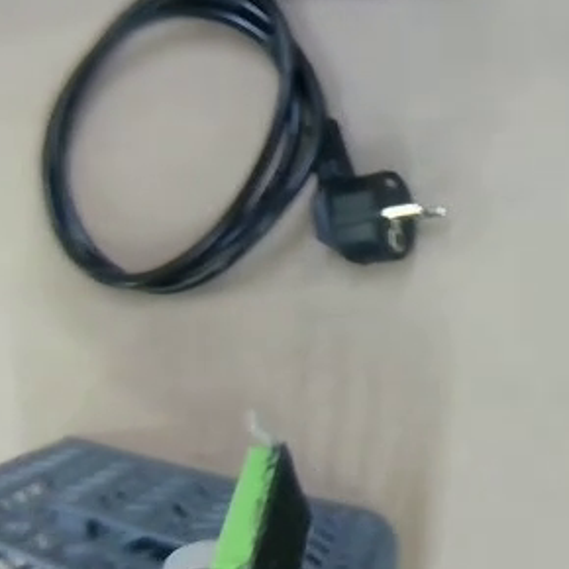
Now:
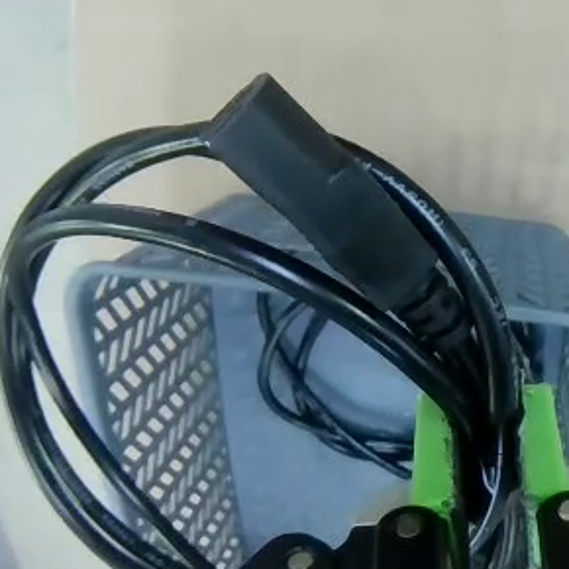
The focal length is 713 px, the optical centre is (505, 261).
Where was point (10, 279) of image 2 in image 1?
moved
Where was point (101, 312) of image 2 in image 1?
out of view
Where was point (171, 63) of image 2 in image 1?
[24, 297]
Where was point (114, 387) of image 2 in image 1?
out of view
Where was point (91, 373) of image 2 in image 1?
out of view
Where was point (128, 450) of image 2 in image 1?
out of view
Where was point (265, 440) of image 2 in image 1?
out of view
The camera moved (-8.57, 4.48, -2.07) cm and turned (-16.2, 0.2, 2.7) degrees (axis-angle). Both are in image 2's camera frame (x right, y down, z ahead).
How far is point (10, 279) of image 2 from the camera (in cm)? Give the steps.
In image 1: it moved, so can't triangulate
Depth by eye ≈ 12.9 cm
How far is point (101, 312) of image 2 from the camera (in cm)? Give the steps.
In image 1: out of view, so can't triangulate
Depth by eye ≈ 27.0 cm
